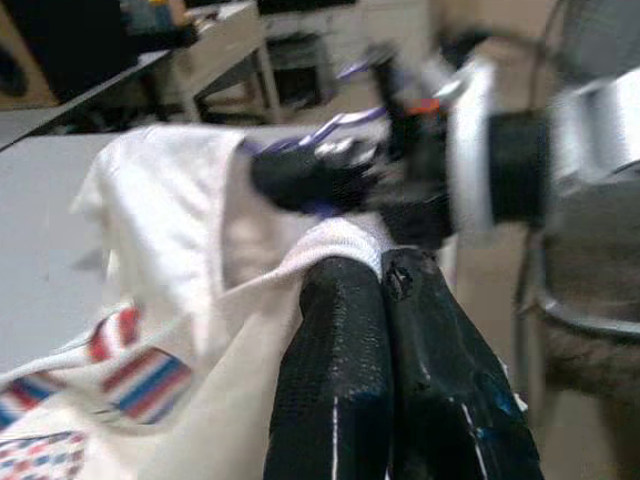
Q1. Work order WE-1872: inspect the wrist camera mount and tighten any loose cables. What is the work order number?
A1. WE-1872

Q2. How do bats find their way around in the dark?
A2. Many bats use echolocation, making sounds and listening for the echoes.

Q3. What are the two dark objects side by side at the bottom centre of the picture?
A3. Black gripper fingers

Q4. Next, the distance between point <351, 247> and the white garment at <201, 221>. [meters]
A4. around 0.200 m

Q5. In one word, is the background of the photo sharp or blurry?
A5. Blurry

Q6. Find which of the white garment at <201, 221> and point <310, 149> lies farther from the camera.
A6. the white garment at <201, 221>

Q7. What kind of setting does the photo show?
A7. It looks like an indoor workspace or lab with tables and equipment.

Q8. Please determine whether point <593, 348> is closer to the camera than point <205, 156>.
A8. no

